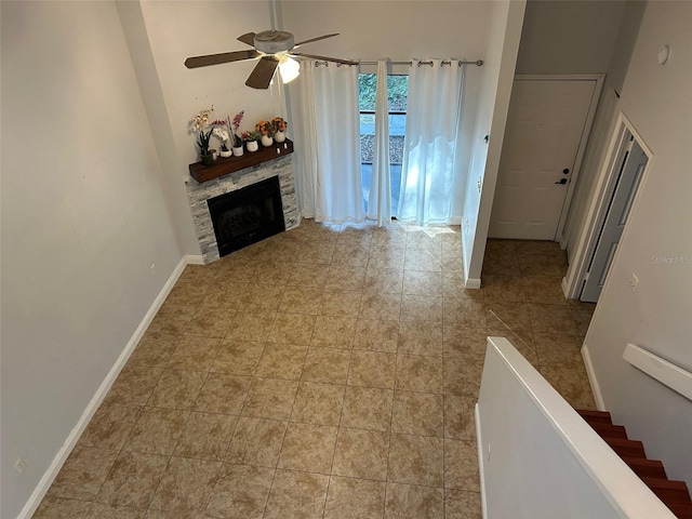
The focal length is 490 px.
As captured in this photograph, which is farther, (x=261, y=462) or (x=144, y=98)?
(x=144, y=98)

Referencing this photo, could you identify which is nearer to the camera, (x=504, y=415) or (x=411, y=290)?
(x=504, y=415)

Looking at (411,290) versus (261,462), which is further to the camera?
(411,290)

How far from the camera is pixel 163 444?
3.89 m

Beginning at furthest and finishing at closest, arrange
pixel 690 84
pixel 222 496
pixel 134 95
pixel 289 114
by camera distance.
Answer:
pixel 289 114, pixel 134 95, pixel 222 496, pixel 690 84

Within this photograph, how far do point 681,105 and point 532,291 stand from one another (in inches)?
103

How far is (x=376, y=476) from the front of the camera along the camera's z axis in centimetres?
363

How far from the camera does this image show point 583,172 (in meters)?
5.50

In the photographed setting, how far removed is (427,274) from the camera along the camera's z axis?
18.4 ft

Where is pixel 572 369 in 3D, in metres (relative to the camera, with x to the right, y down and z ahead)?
(2.02, 0.98, 4.38)

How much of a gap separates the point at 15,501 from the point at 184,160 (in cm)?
326

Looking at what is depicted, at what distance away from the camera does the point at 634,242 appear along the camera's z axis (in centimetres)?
358

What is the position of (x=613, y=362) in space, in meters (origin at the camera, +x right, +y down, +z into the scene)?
(2.06, 0.79, 3.78)

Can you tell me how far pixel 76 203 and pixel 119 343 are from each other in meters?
1.39

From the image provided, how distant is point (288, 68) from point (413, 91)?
2.73m

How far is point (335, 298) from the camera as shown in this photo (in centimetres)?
530

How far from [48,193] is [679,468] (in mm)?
4415

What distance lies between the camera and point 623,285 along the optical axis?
3707mm

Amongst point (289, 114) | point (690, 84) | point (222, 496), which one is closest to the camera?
point (690, 84)

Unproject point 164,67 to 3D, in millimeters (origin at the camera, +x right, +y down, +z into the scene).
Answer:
(-1685, -1785, 4562)

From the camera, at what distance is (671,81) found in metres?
3.15

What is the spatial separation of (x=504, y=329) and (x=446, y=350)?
0.66m

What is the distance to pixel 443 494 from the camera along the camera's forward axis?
3492mm
